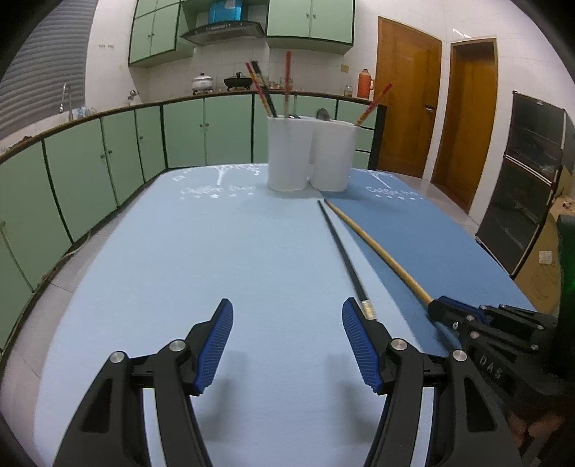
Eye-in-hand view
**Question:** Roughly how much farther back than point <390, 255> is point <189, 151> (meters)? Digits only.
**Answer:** 1.65

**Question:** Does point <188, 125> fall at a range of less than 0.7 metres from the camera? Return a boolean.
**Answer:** false

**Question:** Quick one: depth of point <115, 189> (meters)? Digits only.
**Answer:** 1.21

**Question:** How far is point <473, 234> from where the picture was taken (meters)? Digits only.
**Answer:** 1.36

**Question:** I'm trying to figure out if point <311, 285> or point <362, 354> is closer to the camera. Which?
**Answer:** point <362, 354>

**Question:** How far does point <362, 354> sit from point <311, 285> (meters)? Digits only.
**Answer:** 0.11

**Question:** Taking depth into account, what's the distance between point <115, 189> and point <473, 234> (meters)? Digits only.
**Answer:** 2.83

